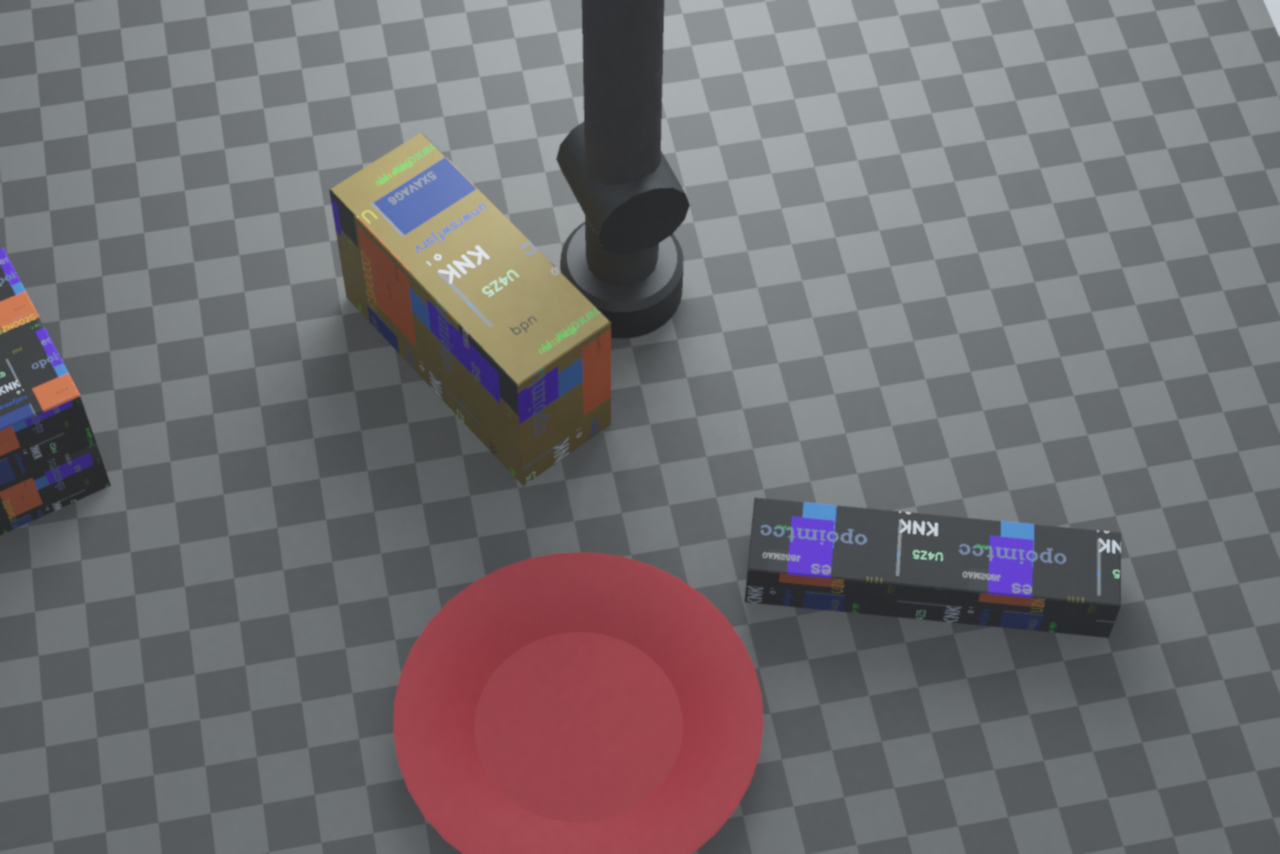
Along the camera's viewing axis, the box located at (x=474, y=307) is 1.29 m out.
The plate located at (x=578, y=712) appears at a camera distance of 1.28 m.
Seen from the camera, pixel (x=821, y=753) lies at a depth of 1.27 m.
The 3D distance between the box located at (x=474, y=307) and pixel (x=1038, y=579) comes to 0.33 m.
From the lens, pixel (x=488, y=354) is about 1.28 m away.
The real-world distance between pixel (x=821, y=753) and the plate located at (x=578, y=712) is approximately 0.13 m.
